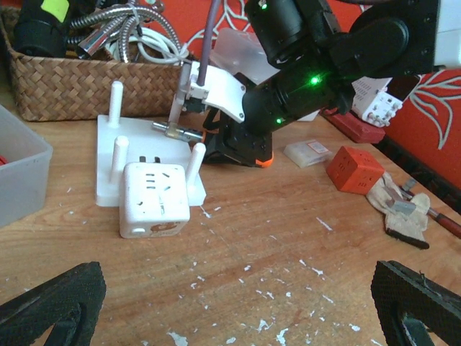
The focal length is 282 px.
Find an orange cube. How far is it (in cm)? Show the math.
Pixel: (353, 167)
Endpoints: (335, 155), (372, 187)
Apparent span = √((372 - 335)² + (187 - 155)²) = 49 px
Actual span ≈ 8.3 cm
Depth = focal length · actual span / apparent span = 282 · 8.3 / 49 = 47.8 cm
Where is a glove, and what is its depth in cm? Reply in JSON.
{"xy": [398, 210], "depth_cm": 47.2}
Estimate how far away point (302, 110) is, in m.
0.291
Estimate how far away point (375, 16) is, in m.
0.227
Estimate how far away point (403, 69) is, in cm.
22.6
